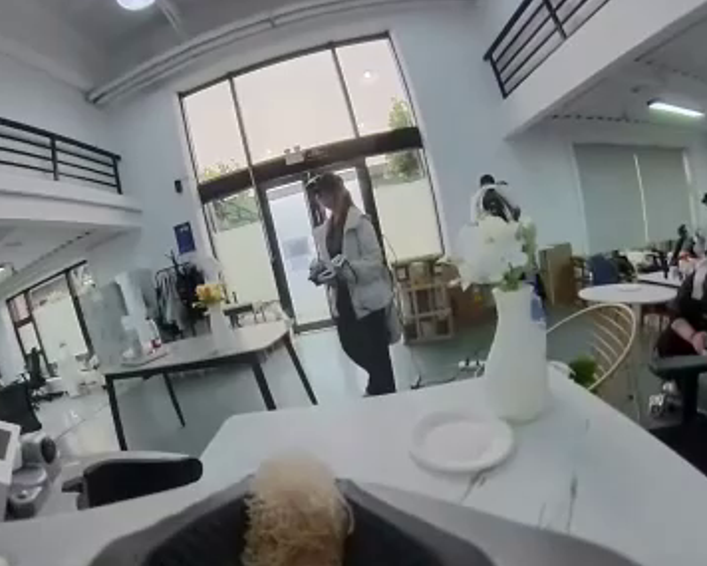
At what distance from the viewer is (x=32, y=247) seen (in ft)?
9.60

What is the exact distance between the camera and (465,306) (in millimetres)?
3442

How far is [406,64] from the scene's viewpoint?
13.057ft

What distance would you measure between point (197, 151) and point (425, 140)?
334.2cm

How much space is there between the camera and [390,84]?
4.21 metres

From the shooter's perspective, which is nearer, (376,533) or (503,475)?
(376,533)

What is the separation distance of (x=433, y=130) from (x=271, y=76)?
8.276 ft

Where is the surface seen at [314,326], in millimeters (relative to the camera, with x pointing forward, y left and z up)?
(4412, 571, -647)

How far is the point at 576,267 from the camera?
12.841 ft

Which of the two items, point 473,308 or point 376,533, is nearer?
point 376,533

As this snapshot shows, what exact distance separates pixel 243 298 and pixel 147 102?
11.890 feet

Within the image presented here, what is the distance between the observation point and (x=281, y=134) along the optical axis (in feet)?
13.80

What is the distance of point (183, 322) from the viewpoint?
12.464ft

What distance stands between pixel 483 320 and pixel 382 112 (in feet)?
10.47

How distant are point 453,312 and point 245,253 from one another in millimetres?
3010

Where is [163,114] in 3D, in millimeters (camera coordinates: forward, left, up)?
(3907, 2818, 2771)

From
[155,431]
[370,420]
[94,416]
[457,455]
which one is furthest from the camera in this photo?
[94,416]

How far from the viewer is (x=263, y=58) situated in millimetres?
4002

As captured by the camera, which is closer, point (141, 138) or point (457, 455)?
point (457, 455)

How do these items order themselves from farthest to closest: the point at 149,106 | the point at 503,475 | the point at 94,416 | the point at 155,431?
1. the point at 149,106
2. the point at 94,416
3. the point at 155,431
4. the point at 503,475

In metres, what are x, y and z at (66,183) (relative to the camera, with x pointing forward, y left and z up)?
(2.649, 3.394, 1.385)

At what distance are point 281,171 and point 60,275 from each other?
422.3cm

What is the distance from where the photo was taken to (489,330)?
314.4cm
